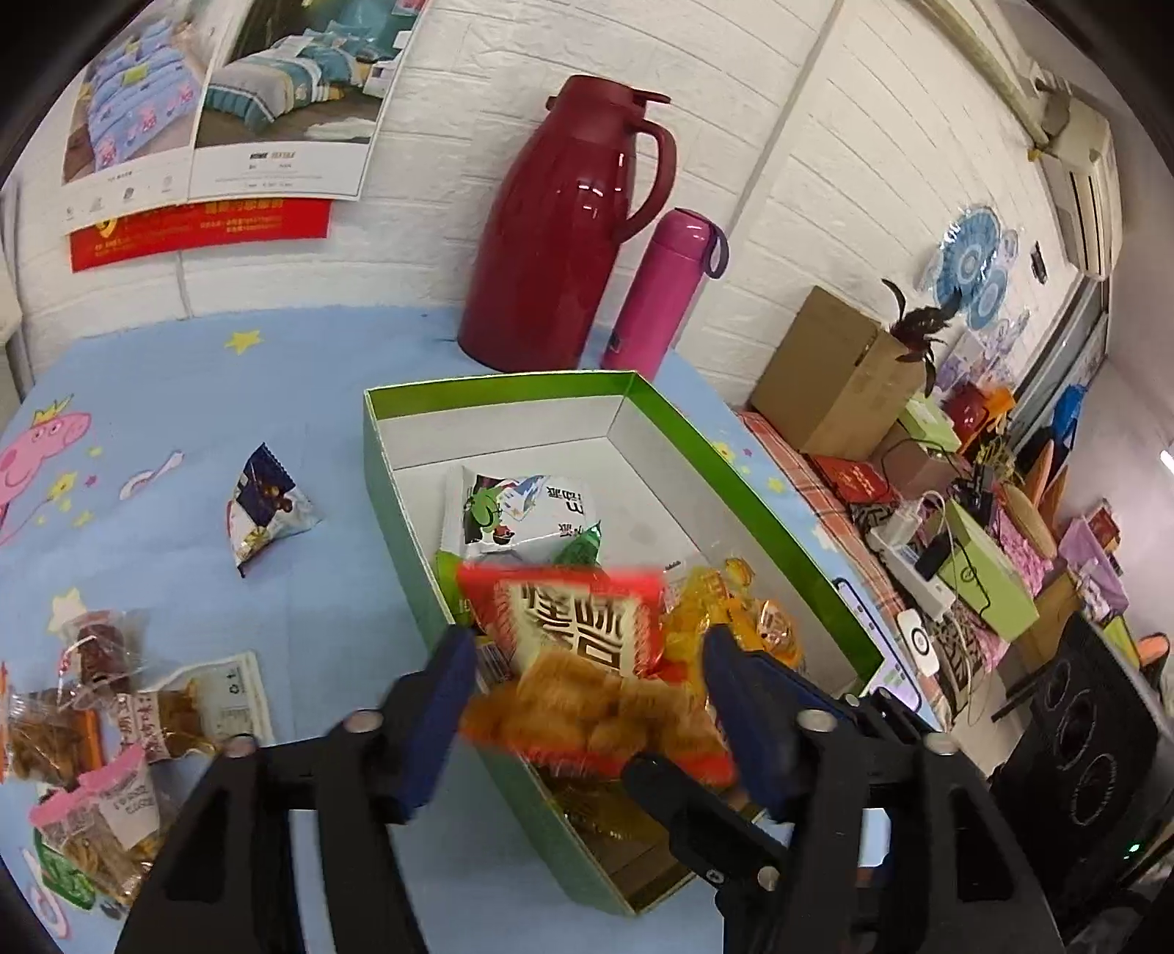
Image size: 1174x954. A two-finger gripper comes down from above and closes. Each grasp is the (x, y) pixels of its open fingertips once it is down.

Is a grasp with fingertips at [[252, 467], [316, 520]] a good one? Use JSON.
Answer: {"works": true}

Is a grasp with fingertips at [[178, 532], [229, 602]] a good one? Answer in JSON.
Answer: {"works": false, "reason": "misses"}

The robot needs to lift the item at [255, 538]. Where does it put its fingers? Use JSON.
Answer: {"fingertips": [[235, 472], [299, 539]]}

